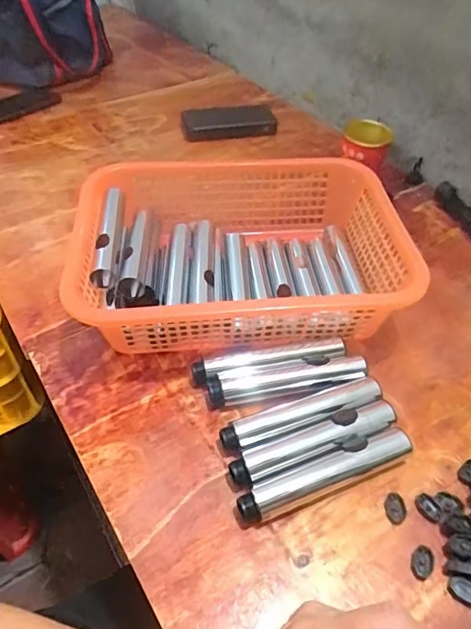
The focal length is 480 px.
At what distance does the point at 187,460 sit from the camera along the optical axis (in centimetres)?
41.0

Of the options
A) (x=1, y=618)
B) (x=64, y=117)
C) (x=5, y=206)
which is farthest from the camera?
(x=64, y=117)

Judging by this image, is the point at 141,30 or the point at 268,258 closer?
the point at 268,258

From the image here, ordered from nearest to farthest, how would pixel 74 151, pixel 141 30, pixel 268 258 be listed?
pixel 268 258 < pixel 74 151 < pixel 141 30

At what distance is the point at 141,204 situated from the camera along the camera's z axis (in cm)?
56.6

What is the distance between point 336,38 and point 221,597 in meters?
0.768

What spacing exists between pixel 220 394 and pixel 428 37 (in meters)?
0.553

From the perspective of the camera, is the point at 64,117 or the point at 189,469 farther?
the point at 64,117

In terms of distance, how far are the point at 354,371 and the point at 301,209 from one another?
0.790 ft

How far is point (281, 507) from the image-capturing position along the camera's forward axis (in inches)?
14.45

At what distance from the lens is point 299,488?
14.68 inches

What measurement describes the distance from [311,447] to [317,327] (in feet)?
0.403

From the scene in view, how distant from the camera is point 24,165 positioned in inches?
28.25

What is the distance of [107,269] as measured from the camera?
0.464 m

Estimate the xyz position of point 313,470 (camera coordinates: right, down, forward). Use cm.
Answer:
(6.3, 12.4, 38.2)

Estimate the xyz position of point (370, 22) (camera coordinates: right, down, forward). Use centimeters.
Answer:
(19.7, -42.5, 69.5)

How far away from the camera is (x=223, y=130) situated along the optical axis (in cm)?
76.0

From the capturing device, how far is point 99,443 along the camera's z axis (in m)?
0.419

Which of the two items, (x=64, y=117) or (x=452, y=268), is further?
(x=64, y=117)

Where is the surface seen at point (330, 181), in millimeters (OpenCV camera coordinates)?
(116, -162, 582)

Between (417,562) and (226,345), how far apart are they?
24.8 cm

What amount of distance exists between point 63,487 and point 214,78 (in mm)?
894

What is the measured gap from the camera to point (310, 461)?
1.274 feet
